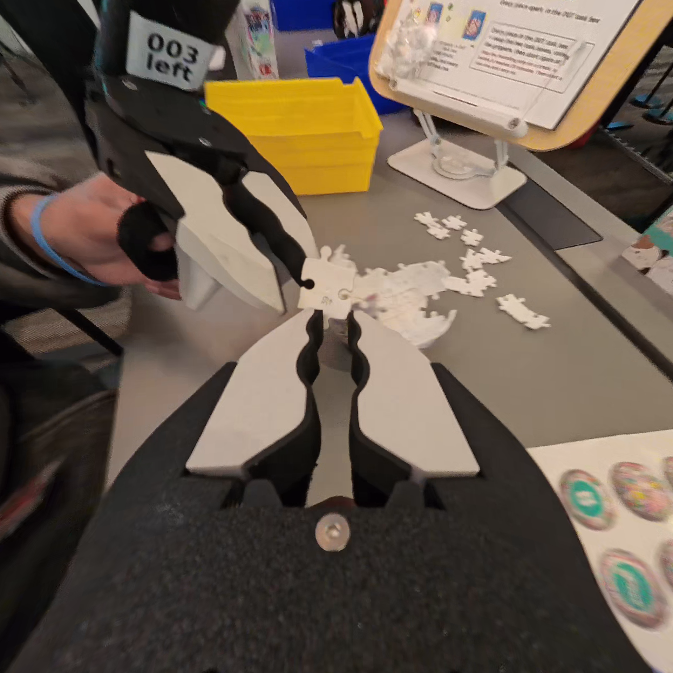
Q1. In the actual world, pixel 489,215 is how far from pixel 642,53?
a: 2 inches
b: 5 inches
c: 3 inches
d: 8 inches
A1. d

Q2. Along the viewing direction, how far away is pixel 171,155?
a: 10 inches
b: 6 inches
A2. b

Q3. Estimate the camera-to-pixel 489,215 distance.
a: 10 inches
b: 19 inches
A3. b

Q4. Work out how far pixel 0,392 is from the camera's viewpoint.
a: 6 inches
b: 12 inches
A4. b

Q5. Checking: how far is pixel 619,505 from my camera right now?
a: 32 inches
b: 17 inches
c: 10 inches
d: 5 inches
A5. c

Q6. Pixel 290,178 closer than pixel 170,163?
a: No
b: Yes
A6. a

